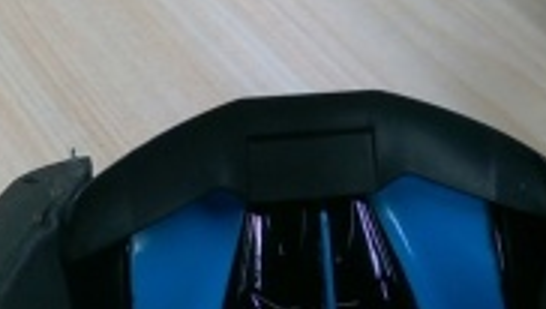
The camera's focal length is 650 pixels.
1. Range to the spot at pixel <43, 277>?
7.3 centimeters
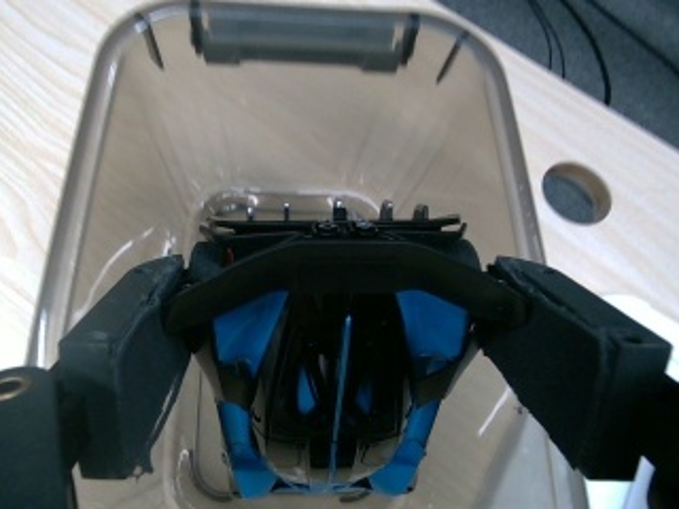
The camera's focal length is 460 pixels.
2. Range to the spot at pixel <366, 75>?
22.0 centimeters
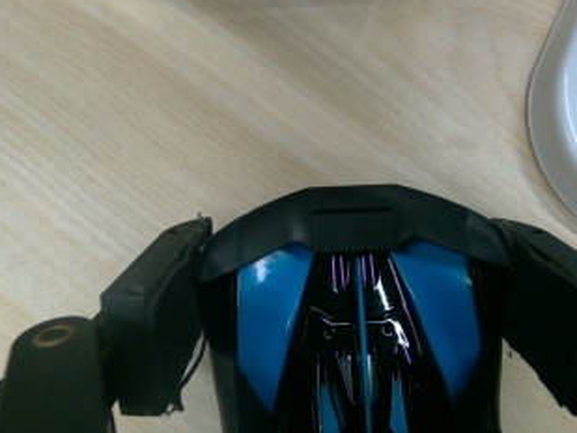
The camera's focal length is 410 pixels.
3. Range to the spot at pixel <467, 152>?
11.9 centimeters
